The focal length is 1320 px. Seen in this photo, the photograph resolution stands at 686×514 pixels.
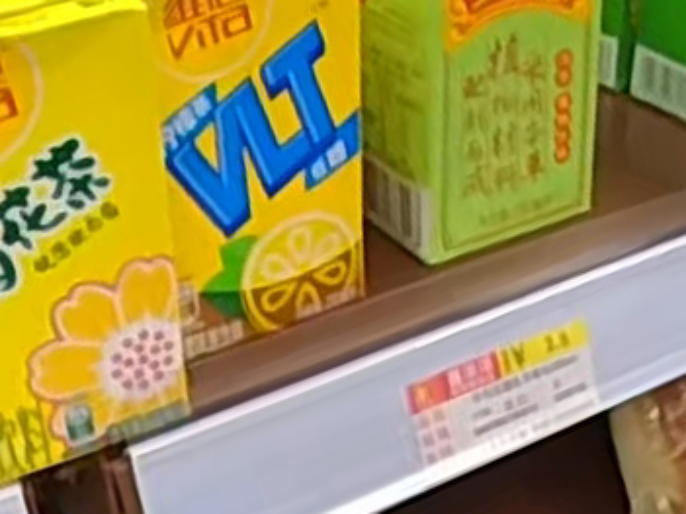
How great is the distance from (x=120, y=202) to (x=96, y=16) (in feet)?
0.141

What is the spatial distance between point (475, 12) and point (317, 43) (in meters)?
0.057

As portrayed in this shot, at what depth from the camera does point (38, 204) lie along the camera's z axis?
0.295 metres

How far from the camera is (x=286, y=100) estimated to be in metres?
0.344

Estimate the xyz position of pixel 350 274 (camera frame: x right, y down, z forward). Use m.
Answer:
(0.003, 0.005, 0.377)

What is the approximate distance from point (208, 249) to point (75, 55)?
7.8cm

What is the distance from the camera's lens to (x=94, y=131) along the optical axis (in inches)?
11.60

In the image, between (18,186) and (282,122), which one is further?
(282,122)

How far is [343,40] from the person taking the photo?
1.129ft

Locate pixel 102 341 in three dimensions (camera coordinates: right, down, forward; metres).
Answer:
(-0.054, 0.019, 0.315)

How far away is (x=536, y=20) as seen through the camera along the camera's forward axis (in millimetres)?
389

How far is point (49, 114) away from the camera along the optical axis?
28.8 centimetres

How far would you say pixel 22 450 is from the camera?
31.6 centimetres

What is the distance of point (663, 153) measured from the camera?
0.507 metres

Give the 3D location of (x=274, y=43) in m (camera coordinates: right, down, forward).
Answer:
(-0.016, -0.053, 0.336)

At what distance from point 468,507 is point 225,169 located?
234 millimetres

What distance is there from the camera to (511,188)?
407mm

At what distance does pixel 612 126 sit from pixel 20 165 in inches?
11.71
